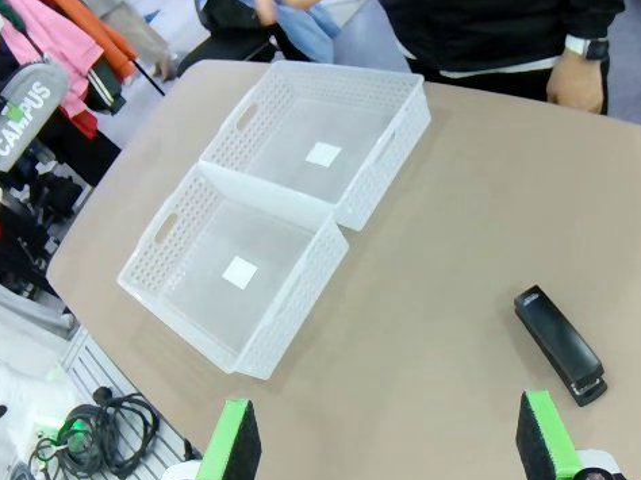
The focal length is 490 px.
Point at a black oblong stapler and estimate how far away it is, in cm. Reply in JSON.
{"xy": [579, 369], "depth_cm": 38.1}
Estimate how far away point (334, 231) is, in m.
0.56
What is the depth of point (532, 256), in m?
0.51
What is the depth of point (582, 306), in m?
0.46
